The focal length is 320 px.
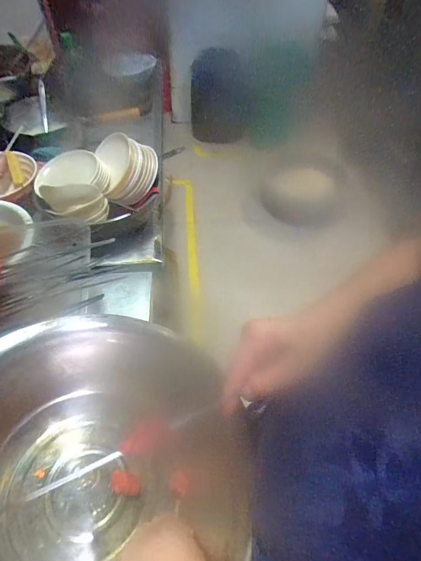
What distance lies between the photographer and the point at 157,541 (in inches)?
11.85

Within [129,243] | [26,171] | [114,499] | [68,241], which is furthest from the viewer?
[26,171]

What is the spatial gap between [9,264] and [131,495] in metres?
0.38

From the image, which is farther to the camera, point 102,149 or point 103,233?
point 102,149

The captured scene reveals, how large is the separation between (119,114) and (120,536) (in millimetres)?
1055

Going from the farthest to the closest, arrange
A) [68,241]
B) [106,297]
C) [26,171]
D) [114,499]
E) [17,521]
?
[26,171] → [106,297] → [68,241] → [114,499] → [17,521]

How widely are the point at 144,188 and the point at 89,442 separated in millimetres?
544

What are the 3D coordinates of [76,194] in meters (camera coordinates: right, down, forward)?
(-0.271, -0.173, 0.651)

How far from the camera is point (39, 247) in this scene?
1.731 ft

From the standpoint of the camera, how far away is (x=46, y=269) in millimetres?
497

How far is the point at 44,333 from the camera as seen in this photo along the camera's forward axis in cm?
34.0

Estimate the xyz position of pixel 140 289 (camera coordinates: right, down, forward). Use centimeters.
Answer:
(-14.2, 1.8, 65.3)

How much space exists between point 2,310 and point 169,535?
0.38 m

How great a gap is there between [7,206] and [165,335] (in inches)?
19.53

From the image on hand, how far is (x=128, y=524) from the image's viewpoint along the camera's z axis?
1.244 feet

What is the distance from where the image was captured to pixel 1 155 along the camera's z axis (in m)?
0.76

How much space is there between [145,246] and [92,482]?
0.45 meters

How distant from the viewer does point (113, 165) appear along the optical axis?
28.73 inches

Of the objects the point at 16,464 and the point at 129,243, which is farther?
the point at 129,243

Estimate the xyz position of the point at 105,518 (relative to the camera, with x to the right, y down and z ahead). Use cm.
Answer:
(-12.2, 27.7, 37.5)

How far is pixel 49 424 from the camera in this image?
40.5 cm

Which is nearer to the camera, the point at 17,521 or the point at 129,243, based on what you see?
the point at 17,521

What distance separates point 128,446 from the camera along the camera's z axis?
0.42 meters
